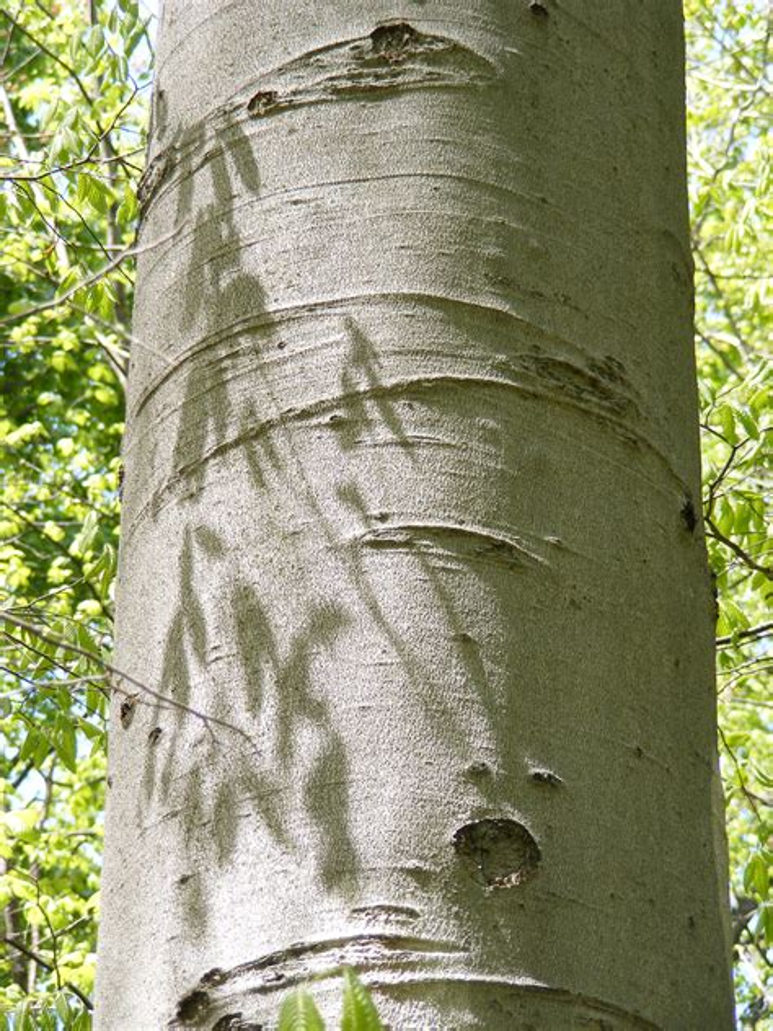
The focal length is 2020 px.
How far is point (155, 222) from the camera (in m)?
2.04
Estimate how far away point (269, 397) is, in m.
1.78
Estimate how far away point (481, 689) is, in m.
1.64
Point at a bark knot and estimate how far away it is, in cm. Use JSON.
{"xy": [498, 852], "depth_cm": 157.9}
